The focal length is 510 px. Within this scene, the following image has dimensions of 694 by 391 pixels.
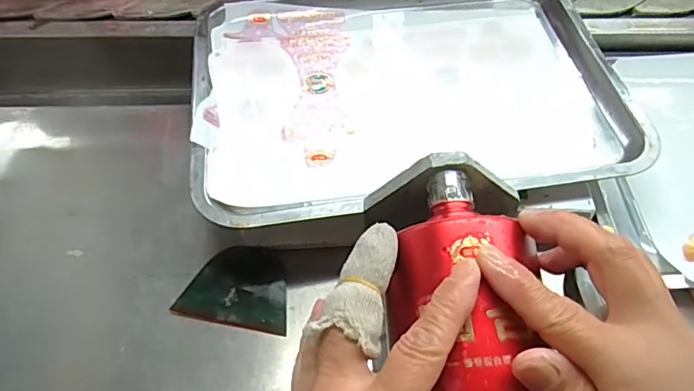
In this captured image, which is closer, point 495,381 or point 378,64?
point 495,381

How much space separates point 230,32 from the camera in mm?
480

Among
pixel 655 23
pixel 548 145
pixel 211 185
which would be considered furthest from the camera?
pixel 655 23

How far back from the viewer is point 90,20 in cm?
52.6

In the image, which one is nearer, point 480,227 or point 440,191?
point 480,227

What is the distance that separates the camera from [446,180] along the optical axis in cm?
29.2

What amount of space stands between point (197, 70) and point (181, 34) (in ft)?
0.328

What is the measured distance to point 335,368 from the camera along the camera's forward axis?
0.215 m

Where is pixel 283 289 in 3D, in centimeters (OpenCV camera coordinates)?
(-4.6, 6.9, 38.2)

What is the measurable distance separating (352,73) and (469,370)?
30.3 centimetres

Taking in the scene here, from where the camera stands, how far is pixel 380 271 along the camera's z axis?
23.6 cm

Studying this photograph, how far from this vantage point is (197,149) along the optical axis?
382mm

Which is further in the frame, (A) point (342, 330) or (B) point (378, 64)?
(B) point (378, 64)

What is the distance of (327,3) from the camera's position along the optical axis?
0.502m

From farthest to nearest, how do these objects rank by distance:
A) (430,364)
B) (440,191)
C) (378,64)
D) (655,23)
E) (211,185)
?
(655,23) > (378,64) > (211,185) > (440,191) > (430,364)

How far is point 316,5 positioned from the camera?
0.501m

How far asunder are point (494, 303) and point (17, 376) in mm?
524

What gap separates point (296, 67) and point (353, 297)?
285mm

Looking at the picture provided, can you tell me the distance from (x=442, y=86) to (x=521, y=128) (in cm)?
7.9

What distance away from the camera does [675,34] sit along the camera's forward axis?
0.509m

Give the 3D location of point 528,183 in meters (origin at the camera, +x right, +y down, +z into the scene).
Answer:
(0.128, -0.009, 0.353)

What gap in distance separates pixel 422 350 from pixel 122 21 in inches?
18.19

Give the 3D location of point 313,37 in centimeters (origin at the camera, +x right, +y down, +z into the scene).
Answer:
(-3.1, -14.7, 48.1)
